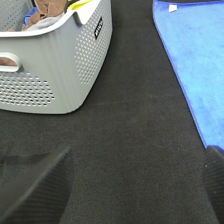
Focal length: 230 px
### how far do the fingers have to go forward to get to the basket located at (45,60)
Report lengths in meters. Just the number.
0.239

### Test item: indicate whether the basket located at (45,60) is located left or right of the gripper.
left

